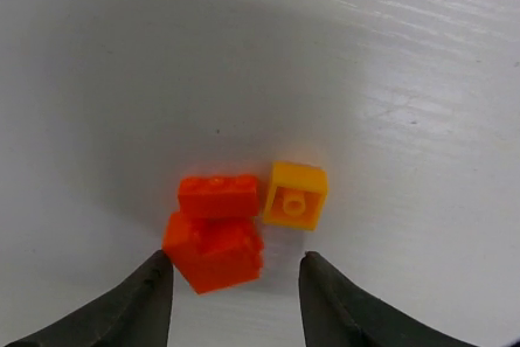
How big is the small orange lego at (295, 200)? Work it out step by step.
Actual span ≈ 1.9 cm
Edge pixels: (290, 227), (302, 165)
Apparent span = √((302 - 290)² + (227 - 165)²) = 63 px
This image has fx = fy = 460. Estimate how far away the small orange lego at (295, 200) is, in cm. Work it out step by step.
Distance from the camera = focal length × actual span / apparent span = 460 × 1.9 / 63 = 13.9 cm
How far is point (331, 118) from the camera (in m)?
0.126
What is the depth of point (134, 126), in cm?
13.1
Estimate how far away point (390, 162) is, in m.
0.133
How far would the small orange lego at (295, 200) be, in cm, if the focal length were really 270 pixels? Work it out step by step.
Distance from the camera = focal length × actual span / apparent span = 270 × 1.9 / 63 = 8.1 cm
